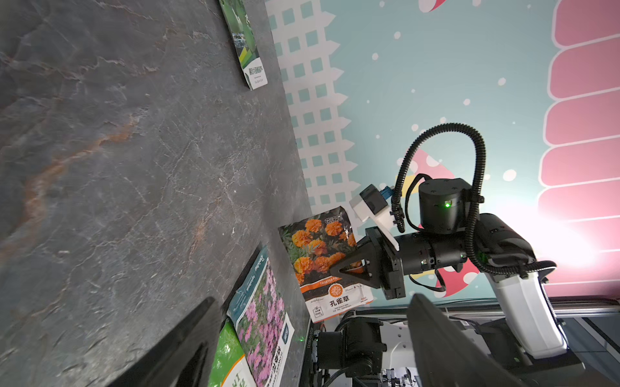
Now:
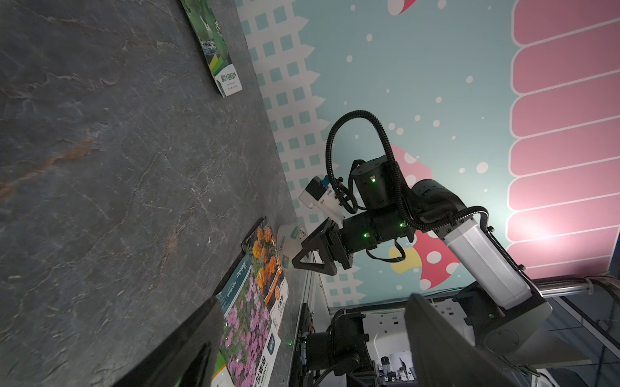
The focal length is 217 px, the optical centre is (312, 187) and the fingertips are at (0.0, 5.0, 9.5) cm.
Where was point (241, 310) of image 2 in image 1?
[260, 303]
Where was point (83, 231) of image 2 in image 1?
[123, 212]
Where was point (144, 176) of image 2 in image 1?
[178, 163]
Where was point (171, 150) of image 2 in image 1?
[202, 139]
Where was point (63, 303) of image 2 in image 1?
[104, 281]
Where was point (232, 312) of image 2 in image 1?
[251, 307]
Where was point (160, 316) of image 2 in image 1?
[187, 301]
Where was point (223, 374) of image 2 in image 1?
[242, 364]
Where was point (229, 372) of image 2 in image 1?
[248, 364]
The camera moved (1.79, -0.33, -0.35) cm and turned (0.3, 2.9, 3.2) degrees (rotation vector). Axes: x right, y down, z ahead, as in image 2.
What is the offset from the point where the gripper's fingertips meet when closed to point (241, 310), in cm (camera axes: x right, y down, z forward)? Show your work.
Match in image 1: (260, 303)
Lens distortion: small, but non-square pixels can throw off triangulation
Depth ≈ 28.8 cm
Right of the camera ≈ -9.5 cm
Down from the camera ≈ 15.3 cm
Offset = (right, down, depth) - fingertips = (-9.5, 15.3, 28.8) - (0.0, 5.0, 9.5) = (-9.5, 10.3, 19.3) cm
Between the fingers? no
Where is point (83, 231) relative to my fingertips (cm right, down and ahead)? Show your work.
Match in image 1: (123, 212)
Lens distortion: small
With the camera's turn undone = (123, 212) rotated by (-0.3, -2.9, -3.2) degrees = (104, 226)
Disparity in x = 104 - 83 = 21 px
Pixels from centre = 104 - 312 = -208 px
Depth = (focal length · move right - pixels from centre · move ahead) / disparity = (217 · 1.79 - (-208) · (-0.35)) / 21 = (388.43 - 72.8) / 21 = 315.63 / 21 = 15.0 cm
Right of the camera ≈ -15.9 cm
Down from the camera ≈ 2.8 cm
Offset = (right, down, depth) - fingertips = (-15.9, 2.8, 15.0) - (0.0, 5.0, 9.5) = (-15.9, -2.2, 5.5) cm
Between the fingers? no
